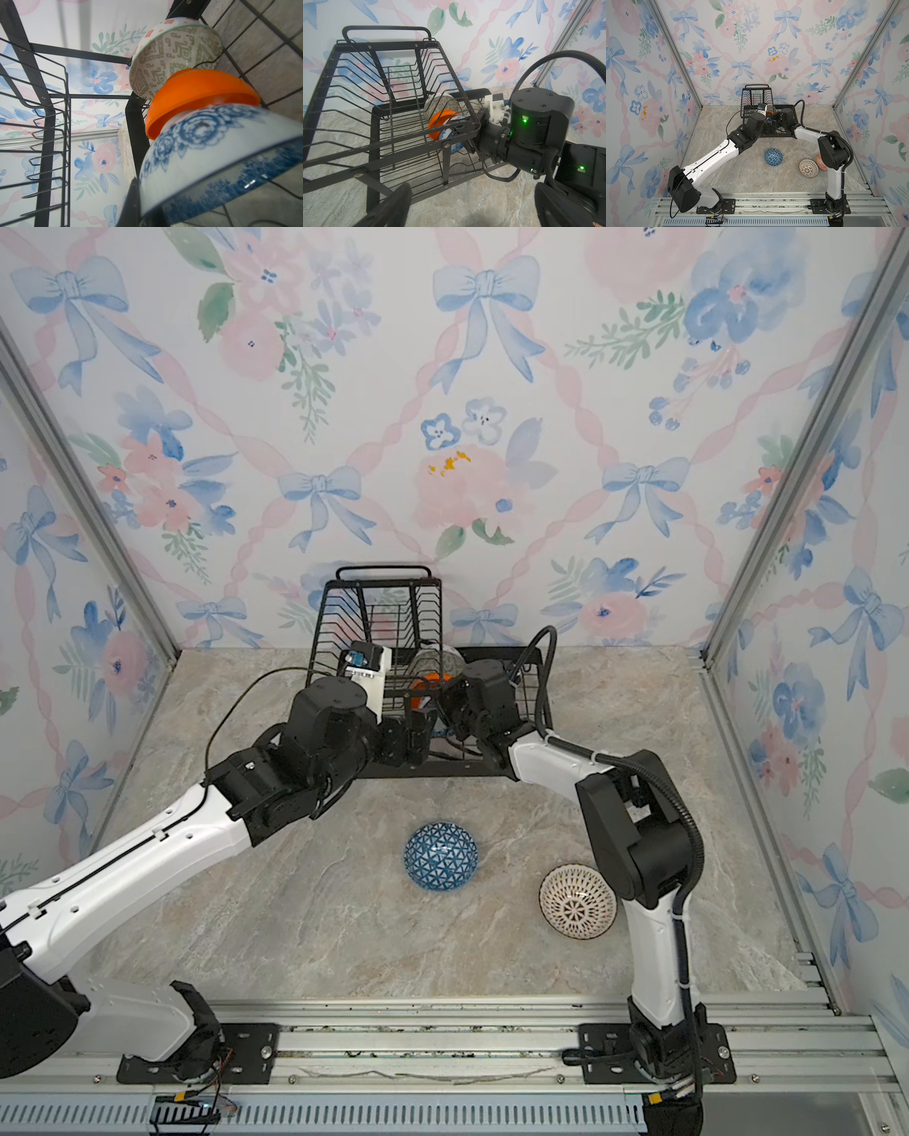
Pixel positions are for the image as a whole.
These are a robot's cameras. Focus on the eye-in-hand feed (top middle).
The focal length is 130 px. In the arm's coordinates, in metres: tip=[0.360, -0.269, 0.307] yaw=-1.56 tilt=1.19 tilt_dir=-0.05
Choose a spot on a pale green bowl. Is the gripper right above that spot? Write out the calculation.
Pale green bowl: pixel (441, 106)
Going straight down, the gripper lands at: (453, 222)
Gap right in the image: about -0.065 m
Gap up in the image: about 0.261 m
Image right, in the arm's axes = (cos(yaw), sin(yaw)) = (cos(-1.56), sin(-1.56)) = (0.011, -1.000)
Image up, in the arm's axes = (-sin(yaw), cos(yaw)) = (1.000, 0.011)
Move = gap right * image right + gap up * image up = -0.065 * (0.011, -1.000) + 0.261 * (1.000, 0.011) = (0.260, 0.068) m
New position = tip + move = (0.360, -0.269) + (0.260, 0.068) = (0.620, -0.201) m
Length of the move = sqrt(0.260^2 + 0.068^2) = 0.269 m
Lined up (within 0.02 m)? 0.269 >= 0.02, so no
